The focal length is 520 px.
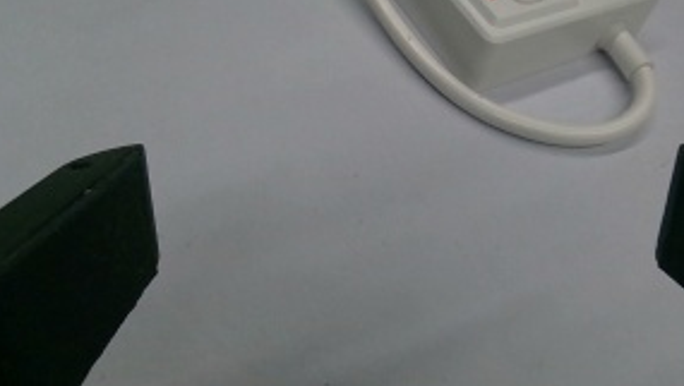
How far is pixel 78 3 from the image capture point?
0.612ft

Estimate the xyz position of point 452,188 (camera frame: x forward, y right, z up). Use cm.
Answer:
(16.0, 3.4, 0.2)

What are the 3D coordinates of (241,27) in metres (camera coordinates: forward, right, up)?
(0.188, -0.036, 0.060)

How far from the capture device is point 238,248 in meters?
0.145

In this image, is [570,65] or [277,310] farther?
[570,65]

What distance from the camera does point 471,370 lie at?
0.438 ft

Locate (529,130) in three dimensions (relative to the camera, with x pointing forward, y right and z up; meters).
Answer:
(0.168, 0.062, 0.021)

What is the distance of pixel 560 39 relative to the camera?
0.176 meters

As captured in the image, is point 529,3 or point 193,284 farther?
point 529,3

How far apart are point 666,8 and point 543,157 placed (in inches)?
4.50

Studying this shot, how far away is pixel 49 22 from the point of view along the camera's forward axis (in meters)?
0.181

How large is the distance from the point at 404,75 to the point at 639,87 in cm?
8.5

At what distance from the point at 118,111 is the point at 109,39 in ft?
0.106

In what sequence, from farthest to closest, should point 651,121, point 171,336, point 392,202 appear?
point 651,121 → point 392,202 → point 171,336

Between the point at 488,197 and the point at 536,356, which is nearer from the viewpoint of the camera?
the point at 536,356

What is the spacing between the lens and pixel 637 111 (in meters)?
0.171

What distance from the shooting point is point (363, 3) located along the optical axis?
0.200 m

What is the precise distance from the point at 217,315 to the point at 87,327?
0.061 meters

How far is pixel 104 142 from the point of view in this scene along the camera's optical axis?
0.158 m

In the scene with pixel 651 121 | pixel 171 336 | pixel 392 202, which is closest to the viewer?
pixel 171 336

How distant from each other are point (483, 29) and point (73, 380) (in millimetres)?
144

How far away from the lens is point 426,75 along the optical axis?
17.8 centimetres

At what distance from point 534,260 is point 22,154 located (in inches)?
5.94
